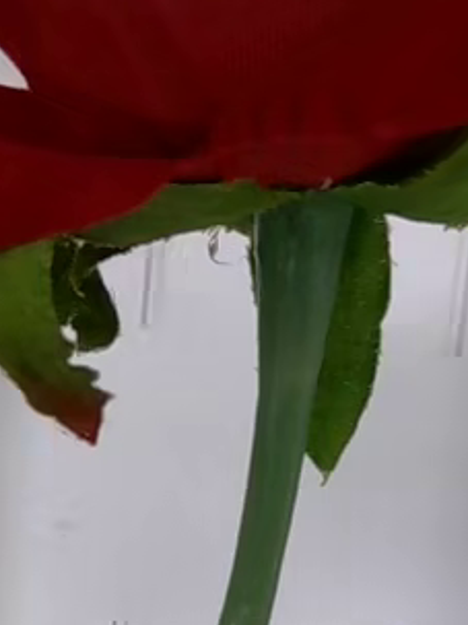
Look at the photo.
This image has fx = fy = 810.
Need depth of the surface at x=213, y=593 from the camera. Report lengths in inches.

Approximately 11.2 inches.

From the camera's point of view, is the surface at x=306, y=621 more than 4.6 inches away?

yes

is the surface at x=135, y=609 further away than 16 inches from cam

no

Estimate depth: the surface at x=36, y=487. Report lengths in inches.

Roughly 10.8 inches.

